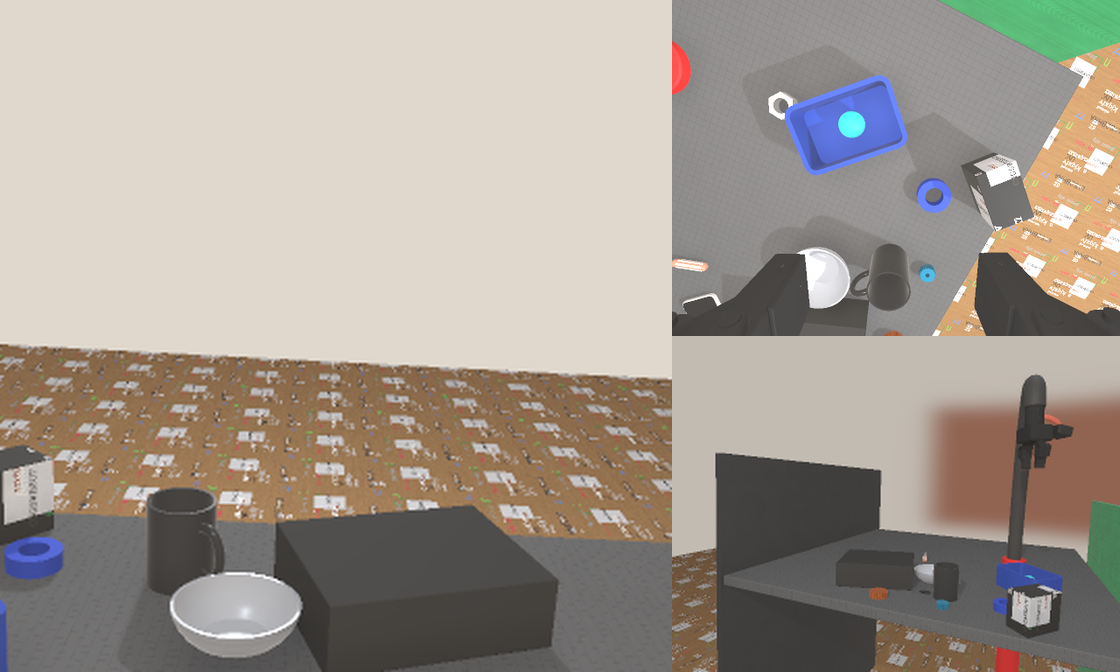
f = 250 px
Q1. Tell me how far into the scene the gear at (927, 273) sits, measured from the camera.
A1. 0.474m

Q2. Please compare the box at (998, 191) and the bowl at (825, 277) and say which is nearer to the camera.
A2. the box

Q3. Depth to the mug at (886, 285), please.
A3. 0.461m

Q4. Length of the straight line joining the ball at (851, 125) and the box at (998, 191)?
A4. 0.239m

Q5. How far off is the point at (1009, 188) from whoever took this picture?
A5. 0.367m

